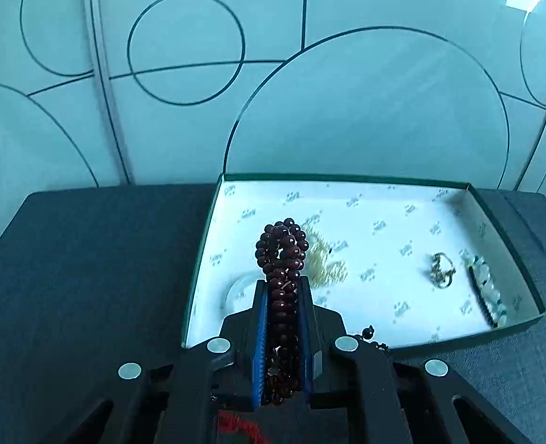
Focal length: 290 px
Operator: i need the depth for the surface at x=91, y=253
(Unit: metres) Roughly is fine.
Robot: roughly 0.29 m
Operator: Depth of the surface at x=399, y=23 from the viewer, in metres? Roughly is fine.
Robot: roughly 0.27 m
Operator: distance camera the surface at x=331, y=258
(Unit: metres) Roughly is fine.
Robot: roughly 0.29 m
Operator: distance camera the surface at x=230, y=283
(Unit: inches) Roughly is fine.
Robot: roughly 10 in
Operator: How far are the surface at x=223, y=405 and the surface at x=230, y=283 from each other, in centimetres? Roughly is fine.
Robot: roughly 20 cm
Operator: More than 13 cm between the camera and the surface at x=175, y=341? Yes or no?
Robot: yes
